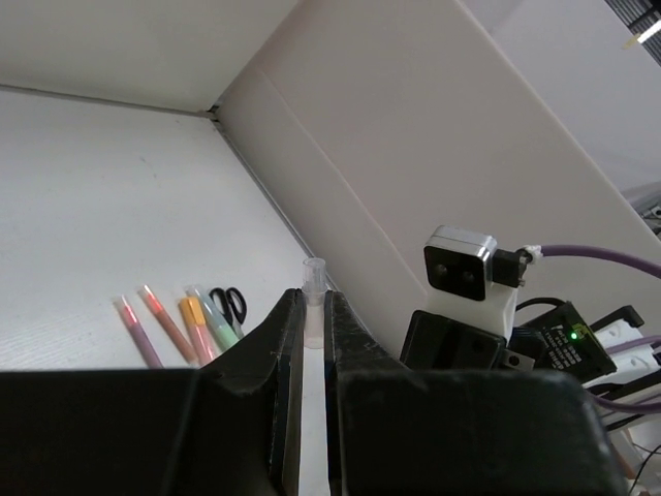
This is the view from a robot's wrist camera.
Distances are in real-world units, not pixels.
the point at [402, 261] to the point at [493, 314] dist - 62.6 centimeters.
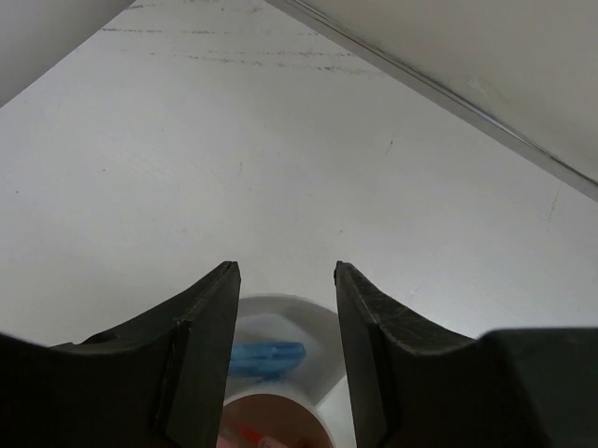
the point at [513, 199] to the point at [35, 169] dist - 40.4 centimeters.
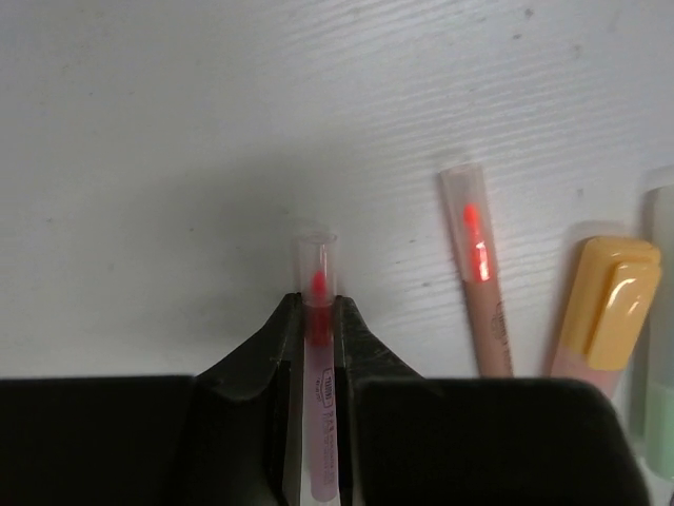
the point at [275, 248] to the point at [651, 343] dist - 14.1 centimeters.
